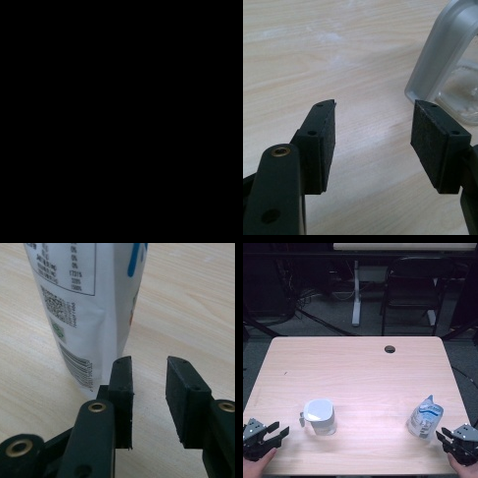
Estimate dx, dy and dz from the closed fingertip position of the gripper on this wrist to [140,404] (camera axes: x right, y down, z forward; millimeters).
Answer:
(1, 26, 45)

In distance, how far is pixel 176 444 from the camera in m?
0.140

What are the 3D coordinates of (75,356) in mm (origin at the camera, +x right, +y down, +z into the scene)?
(-23, -2, 123)

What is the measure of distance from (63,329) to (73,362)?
27mm

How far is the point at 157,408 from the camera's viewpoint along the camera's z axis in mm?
155

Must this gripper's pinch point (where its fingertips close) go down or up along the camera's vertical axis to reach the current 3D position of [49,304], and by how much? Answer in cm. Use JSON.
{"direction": "up", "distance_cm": 3.3}

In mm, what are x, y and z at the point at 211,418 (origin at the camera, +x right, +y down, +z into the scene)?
(31, 19, 68)

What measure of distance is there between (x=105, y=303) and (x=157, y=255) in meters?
0.222

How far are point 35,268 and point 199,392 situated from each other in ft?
0.275

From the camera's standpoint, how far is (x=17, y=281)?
0.232m

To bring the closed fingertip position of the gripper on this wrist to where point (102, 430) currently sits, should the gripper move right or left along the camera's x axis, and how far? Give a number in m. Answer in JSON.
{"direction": "left", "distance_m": 0.020}

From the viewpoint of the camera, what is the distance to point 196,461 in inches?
5.29

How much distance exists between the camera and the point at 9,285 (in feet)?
0.745

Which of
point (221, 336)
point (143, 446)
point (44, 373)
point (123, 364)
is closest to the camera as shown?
point (123, 364)

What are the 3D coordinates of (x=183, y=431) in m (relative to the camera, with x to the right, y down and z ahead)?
(0.025, 0.027, 0.078)

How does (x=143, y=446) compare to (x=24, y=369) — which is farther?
(x=24, y=369)

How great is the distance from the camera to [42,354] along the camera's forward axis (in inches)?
7.08

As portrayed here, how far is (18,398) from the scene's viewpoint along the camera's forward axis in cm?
15.7

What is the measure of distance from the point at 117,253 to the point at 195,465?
13.0cm

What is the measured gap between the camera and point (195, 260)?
270 millimetres

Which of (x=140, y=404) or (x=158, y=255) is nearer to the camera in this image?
(x=140, y=404)

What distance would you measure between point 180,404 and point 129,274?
0.186ft

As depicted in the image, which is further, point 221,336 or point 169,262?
point 169,262

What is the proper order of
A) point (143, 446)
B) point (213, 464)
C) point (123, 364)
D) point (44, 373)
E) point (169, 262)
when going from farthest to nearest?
point (169, 262), point (44, 373), point (143, 446), point (123, 364), point (213, 464)

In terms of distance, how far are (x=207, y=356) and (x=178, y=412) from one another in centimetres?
11.8

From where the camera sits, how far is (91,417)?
0.066 metres

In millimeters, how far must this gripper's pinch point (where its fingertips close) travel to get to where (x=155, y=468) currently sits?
65
